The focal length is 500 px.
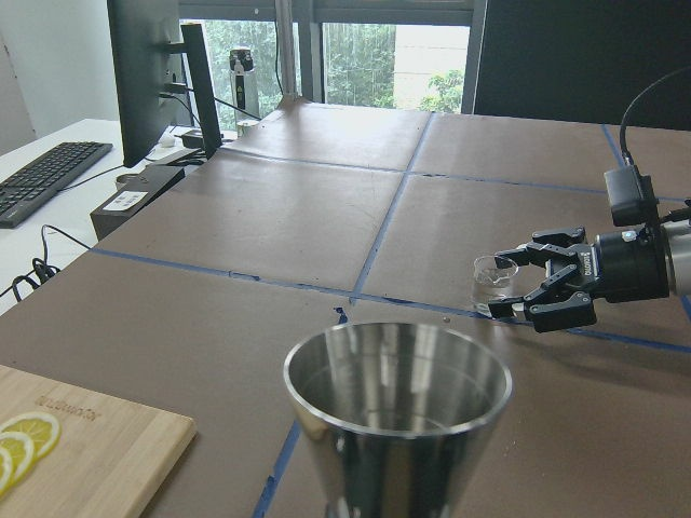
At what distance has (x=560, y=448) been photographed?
44.3 centimetres

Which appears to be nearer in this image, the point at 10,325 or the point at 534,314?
the point at 534,314

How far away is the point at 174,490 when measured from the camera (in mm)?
412

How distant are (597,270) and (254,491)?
38.1 cm

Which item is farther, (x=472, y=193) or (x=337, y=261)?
(x=472, y=193)

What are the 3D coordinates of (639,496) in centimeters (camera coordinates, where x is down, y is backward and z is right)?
(19.0, -40.4, 23.8)

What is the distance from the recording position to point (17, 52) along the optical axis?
1.982 metres

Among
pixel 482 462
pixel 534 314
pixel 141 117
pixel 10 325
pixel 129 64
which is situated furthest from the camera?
pixel 141 117

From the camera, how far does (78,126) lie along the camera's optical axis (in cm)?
150.9

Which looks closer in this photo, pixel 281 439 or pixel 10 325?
pixel 281 439

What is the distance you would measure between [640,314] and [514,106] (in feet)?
3.813

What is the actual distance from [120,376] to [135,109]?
550 millimetres

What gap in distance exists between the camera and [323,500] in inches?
15.96

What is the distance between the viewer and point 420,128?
1.176 meters

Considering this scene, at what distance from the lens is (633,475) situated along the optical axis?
1.379 feet

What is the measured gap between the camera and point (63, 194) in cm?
111.9

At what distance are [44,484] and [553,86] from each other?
160.7 centimetres

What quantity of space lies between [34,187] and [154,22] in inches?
18.26

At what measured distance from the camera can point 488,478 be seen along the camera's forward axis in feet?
1.376

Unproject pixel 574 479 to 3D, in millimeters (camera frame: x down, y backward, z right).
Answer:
(182, -418, 191)

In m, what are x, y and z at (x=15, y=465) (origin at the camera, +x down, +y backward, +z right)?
(0.165, -0.403, -0.267)

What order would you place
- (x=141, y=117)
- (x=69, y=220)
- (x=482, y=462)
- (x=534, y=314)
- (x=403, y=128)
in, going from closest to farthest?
(x=482, y=462)
(x=534, y=314)
(x=141, y=117)
(x=69, y=220)
(x=403, y=128)

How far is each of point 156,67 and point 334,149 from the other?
38.4 centimetres
